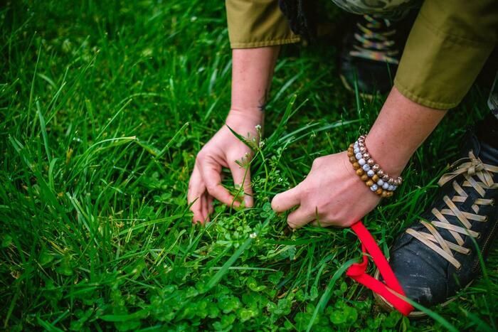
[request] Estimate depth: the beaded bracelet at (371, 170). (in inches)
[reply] Seen from the camera, the beaded bracelet at (371, 170) lies at a depth of 23.4 in.
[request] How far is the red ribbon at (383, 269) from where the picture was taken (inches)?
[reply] Along the camera's viewing axis, the red ribbon at (383, 269) is 24.1 in out.
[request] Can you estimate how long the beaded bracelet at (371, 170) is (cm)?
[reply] The longest measurement of the beaded bracelet at (371, 170) is around 6.8 cm.
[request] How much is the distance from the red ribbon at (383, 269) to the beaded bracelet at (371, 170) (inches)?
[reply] As the crow flies, the red ribbon at (383, 269) to the beaded bracelet at (371, 170) is 4.3 in.
